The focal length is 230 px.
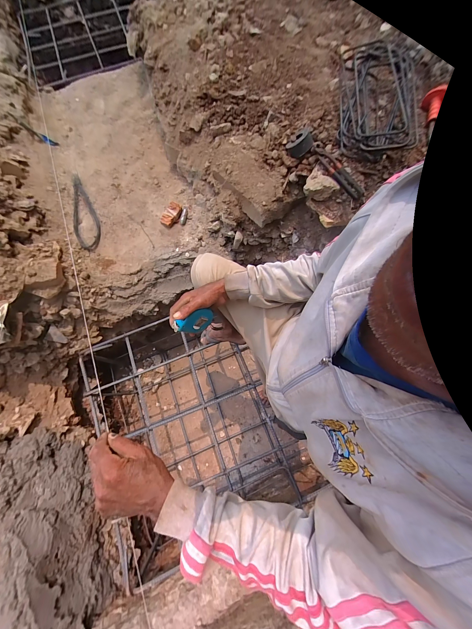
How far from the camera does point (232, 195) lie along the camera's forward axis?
3.010 feet

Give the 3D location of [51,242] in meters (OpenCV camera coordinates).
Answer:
(-0.750, -0.292, 0.931)

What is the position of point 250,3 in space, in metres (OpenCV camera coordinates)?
(0.068, -1.434, 1.074)

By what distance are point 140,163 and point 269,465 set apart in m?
1.748

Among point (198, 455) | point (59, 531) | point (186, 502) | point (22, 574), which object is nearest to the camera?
point (186, 502)

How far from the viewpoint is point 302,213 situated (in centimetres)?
95.4

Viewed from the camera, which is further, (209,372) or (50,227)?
(209,372)

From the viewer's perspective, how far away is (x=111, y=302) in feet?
3.341

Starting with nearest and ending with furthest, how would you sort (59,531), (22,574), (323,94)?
(22,574), (59,531), (323,94)

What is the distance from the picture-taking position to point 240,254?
1.106 metres

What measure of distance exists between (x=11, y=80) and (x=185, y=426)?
1.964 meters

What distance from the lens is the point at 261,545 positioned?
0.949 ft

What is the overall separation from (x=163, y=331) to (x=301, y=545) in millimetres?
1275

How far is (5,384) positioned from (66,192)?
0.885 meters

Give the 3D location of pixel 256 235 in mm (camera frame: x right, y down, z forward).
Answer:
(91, -342, 999)

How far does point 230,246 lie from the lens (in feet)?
3.523

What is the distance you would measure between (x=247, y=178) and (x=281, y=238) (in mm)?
278

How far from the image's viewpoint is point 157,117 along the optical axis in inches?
45.09

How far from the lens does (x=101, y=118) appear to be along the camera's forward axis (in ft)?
4.054

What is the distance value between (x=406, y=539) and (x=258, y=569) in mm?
206

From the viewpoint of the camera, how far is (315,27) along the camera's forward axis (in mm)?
1005

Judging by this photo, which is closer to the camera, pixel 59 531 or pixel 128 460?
pixel 128 460

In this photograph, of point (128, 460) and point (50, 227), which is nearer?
point (128, 460)
